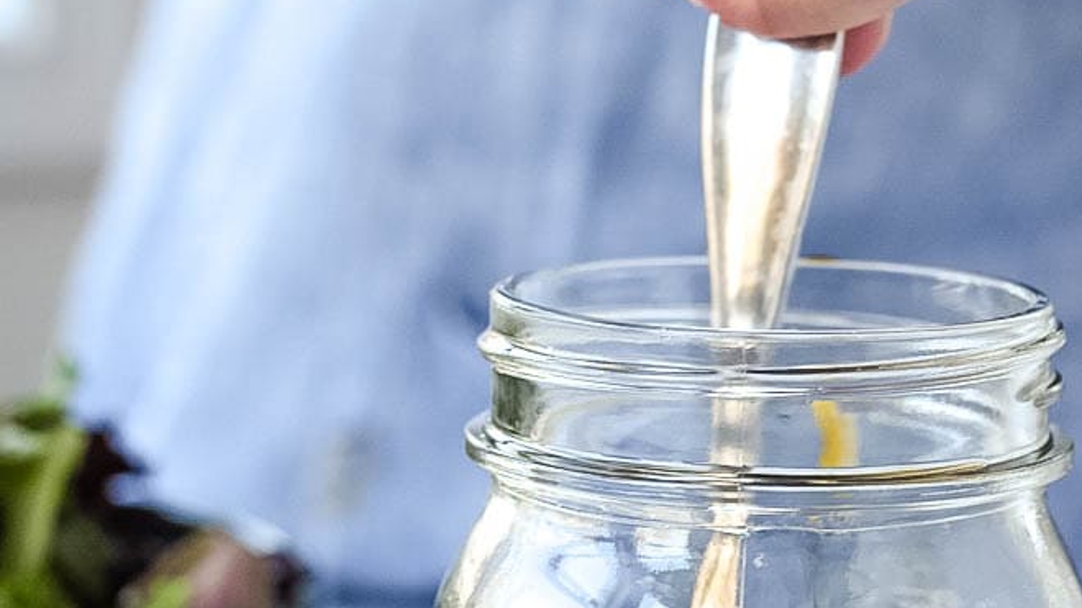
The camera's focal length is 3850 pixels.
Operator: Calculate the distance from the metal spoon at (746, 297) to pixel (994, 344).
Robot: 3.1 cm
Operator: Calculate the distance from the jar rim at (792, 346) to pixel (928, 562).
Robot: 3.1 cm
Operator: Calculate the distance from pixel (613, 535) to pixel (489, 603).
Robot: 2.0 cm
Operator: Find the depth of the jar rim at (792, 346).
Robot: 44.6 cm
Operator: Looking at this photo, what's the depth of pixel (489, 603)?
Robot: 46.5 cm
